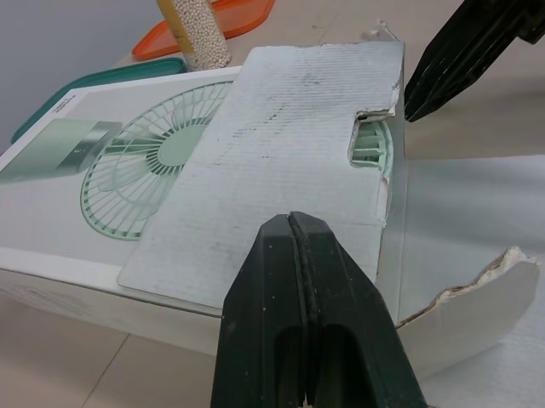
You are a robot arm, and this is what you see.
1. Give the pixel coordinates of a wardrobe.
This photo doesn't show any wardrobe.
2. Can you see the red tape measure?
no
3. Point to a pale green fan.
(x=372, y=143)
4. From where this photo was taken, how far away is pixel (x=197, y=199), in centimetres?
13.1 centimetres
